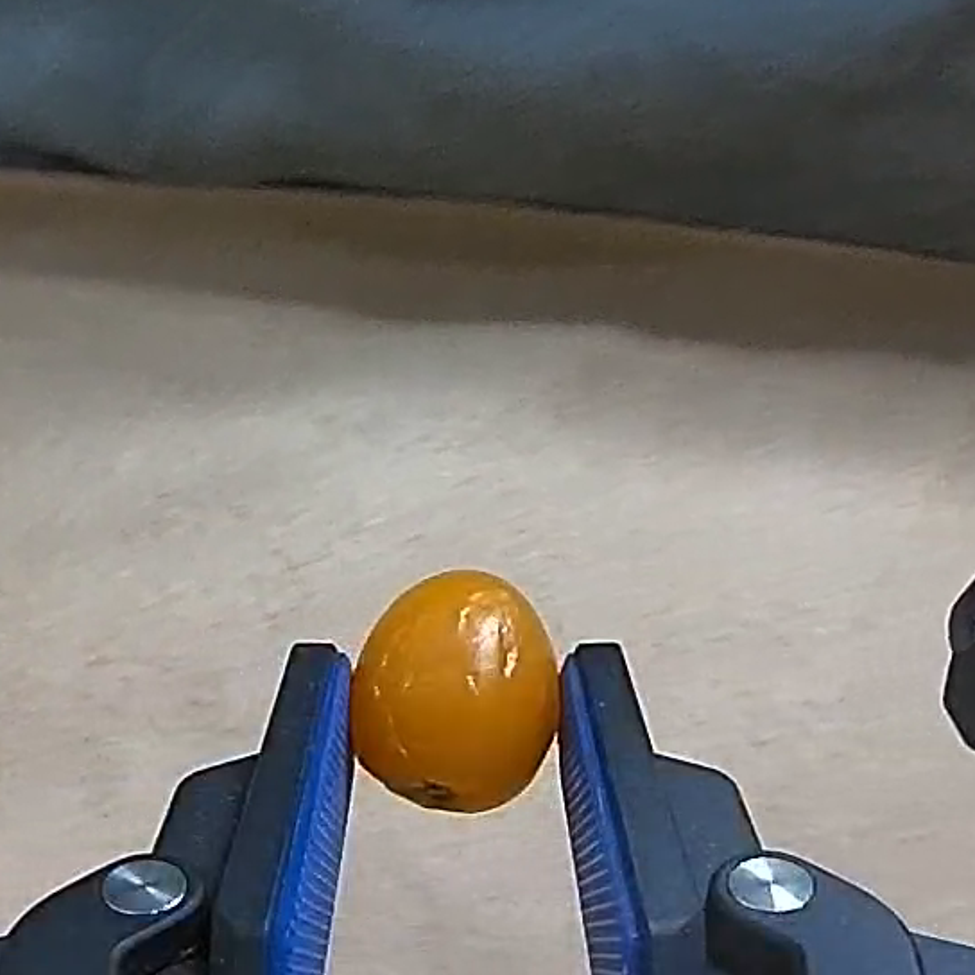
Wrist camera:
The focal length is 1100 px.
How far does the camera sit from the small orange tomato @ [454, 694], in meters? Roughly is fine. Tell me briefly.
The depth of the small orange tomato @ [454, 694] is 0.11 m.

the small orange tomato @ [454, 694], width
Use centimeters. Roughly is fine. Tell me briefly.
Edge to edge, the small orange tomato @ [454, 694] spans 2 cm.

